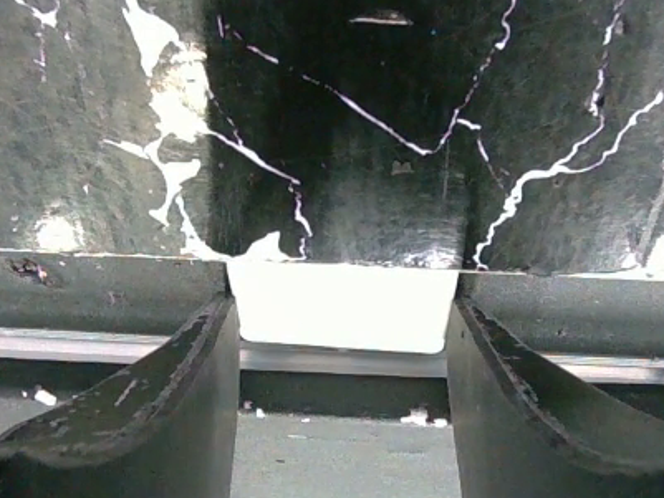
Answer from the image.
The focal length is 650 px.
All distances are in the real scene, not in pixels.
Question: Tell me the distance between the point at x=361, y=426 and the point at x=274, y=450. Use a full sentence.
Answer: The point at x=361, y=426 and the point at x=274, y=450 sit about 2.4cm from each other.

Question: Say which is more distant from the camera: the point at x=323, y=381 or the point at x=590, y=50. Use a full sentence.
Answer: Between the point at x=323, y=381 and the point at x=590, y=50, the object deeper in the scene is the point at x=323, y=381.

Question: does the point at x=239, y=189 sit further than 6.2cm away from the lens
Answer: Yes

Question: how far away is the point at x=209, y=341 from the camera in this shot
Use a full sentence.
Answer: The distance from the camera to the point at x=209, y=341 is 11.5cm.

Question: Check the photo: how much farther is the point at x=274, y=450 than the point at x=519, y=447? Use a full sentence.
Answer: The range offset of the point at x=274, y=450 beyond the point at x=519, y=447 is 7.8cm.

